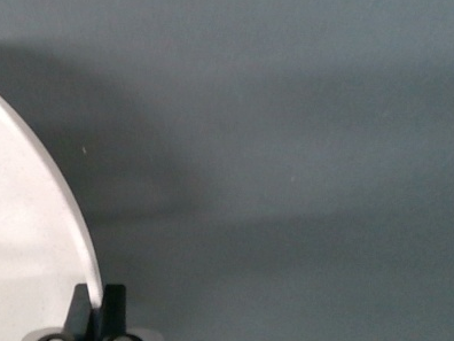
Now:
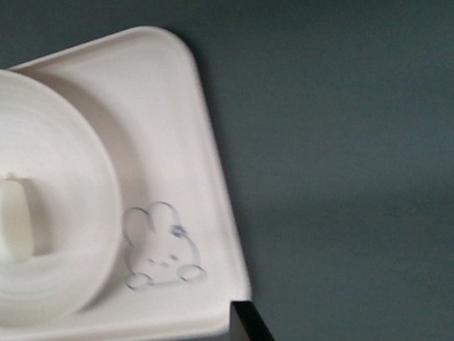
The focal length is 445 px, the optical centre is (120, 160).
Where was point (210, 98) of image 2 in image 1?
out of view
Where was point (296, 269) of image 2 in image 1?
out of view
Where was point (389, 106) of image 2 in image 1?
out of view
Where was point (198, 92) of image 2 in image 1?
out of view
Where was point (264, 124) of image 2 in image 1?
out of view
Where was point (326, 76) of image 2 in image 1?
out of view
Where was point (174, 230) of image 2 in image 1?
out of view
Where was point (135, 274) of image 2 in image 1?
out of view
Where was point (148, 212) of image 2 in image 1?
out of view
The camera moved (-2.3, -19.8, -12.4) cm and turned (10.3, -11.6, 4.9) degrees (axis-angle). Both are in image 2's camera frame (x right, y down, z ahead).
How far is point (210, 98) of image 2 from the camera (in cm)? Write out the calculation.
Match in image 1: out of view, so can't triangulate
Depth by eye ≈ 30.5 cm
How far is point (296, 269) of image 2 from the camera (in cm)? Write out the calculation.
Match in image 1: out of view, so can't triangulate
Depth by eye ≈ 30.9 cm
